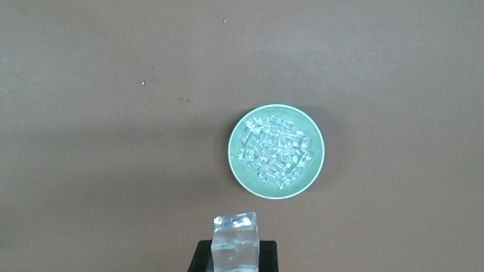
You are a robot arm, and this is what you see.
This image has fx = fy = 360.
The real-world width of the green bowl is close to 136 mm.
Measured from the camera, the closer of the ice at (236, 243) and the green bowl is the ice.
The direct distance between the ice at (236, 243) and the green bowl at (249, 179) works out to 376 mm.
